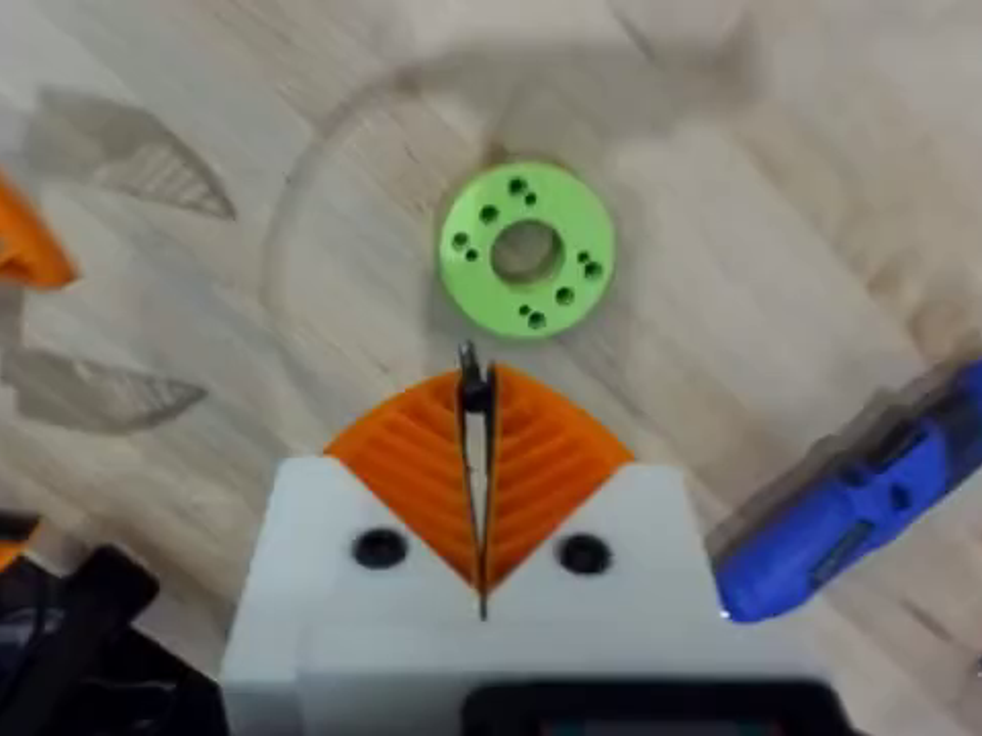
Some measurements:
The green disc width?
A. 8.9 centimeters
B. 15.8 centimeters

A

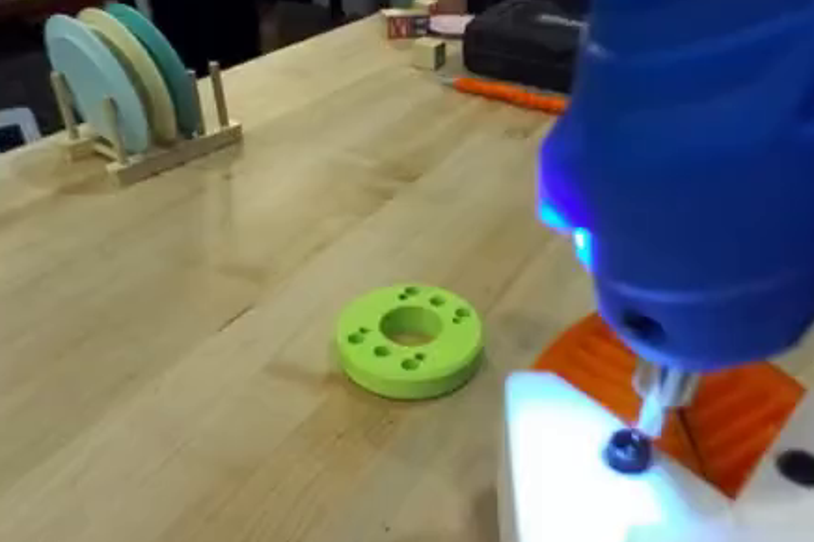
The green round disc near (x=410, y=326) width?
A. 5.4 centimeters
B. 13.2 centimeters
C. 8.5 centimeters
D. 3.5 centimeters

C

